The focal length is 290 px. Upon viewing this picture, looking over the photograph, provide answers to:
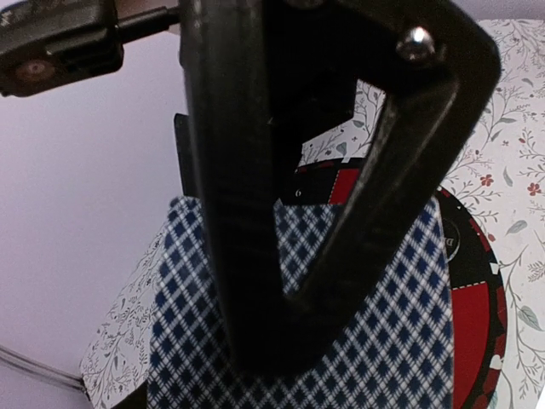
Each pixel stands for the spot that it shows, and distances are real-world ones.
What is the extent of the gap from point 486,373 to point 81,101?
0.725 m

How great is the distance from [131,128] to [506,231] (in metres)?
0.653

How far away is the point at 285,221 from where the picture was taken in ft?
0.201

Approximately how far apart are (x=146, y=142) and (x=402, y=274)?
62.3cm

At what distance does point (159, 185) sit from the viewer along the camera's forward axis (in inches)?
24.33

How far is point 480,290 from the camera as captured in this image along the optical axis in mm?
224

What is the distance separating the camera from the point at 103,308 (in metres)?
0.551

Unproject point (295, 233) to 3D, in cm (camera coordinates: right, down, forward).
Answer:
(0.5, 0.7, 6.0)

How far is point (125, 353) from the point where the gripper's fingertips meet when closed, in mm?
503

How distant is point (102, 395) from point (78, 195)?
0.401m

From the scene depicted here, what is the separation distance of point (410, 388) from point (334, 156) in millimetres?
440

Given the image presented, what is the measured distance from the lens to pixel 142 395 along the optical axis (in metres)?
0.057

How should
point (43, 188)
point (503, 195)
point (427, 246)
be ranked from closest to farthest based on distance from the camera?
point (427, 246) < point (503, 195) < point (43, 188)

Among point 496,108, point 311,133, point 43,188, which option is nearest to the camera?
point 311,133

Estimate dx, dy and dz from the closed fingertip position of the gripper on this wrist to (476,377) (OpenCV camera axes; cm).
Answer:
(18.4, 10.7, 8.6)

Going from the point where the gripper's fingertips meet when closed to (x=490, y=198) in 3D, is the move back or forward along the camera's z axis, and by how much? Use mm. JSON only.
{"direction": "forward", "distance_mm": 176}

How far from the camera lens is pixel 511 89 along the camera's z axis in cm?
32.2

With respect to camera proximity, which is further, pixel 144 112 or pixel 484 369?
pixel 144 112

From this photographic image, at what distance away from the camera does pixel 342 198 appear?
396 millimetres

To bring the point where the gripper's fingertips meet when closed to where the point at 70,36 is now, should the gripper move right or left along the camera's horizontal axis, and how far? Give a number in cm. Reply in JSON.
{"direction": "left", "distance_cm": 5.9}

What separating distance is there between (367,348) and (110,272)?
64.6 cm

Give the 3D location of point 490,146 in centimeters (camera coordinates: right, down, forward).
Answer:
(29.0, -7.2, 30.3)

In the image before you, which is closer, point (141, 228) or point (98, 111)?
point (98, 111)

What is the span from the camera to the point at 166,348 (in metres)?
0.051

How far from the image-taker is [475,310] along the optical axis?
0.217 meters

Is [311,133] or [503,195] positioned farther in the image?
[503,195]

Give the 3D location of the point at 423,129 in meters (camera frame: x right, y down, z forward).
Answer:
(0.027, -0.012, 0.045)
